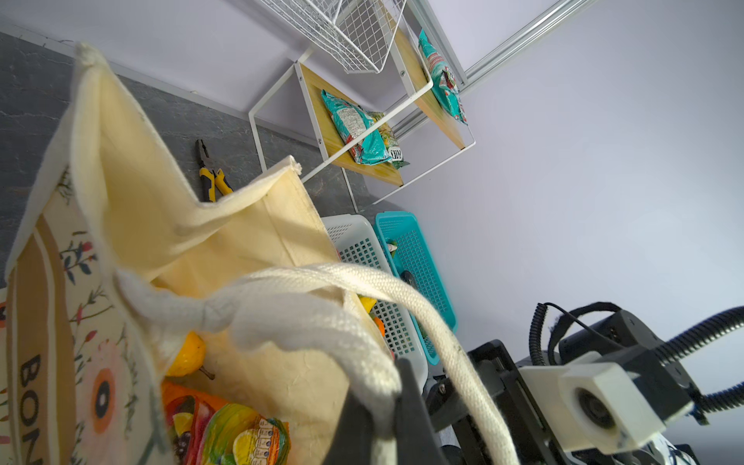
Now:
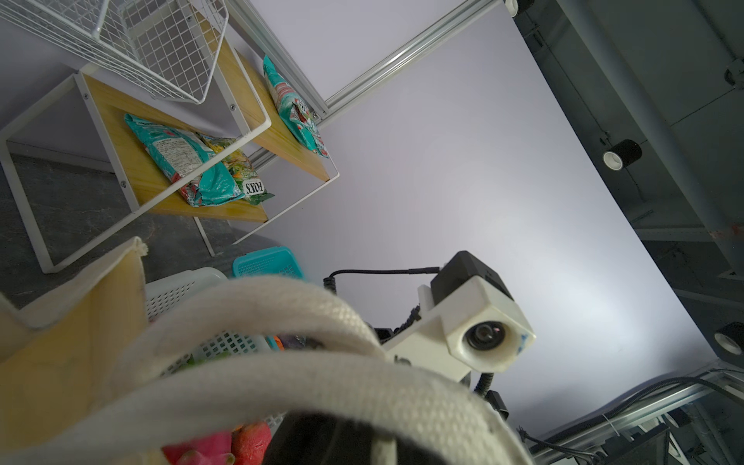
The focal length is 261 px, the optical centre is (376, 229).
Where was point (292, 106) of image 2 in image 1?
[442, 73]
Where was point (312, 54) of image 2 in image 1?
[461, 22]
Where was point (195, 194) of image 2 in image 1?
[360, 152]
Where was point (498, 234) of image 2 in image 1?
[679, 222]
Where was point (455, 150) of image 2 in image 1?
[623, 116]
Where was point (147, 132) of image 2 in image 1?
[333, 103]
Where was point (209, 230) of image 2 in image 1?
[355, 192]
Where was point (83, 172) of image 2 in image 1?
[287, 138]
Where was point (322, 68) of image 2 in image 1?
[469, 36]
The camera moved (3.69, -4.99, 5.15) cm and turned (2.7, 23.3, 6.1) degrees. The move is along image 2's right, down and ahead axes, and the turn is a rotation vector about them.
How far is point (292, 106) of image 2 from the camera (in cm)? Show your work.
In image 1: (442, 73)
Lens distortion: small, but non-square pixels can throw off triangulation
Depth ≈ 45.9 cm
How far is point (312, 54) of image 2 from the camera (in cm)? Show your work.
In image 1: (461, 22)
Lens distortion: small, but non-square pixels can throw off triangulation
Depth ≈ 56.2 cm
